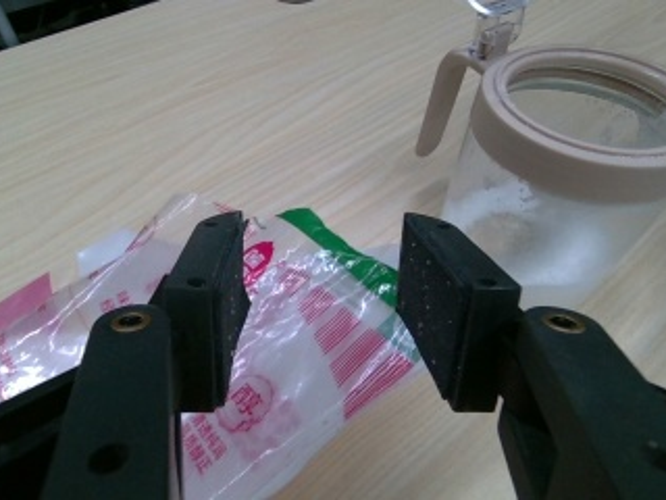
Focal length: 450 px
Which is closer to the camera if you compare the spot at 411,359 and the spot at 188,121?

The spot at 411,359

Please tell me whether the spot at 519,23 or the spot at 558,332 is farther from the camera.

The spot at 519,23

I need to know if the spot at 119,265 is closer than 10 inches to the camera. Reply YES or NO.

YES

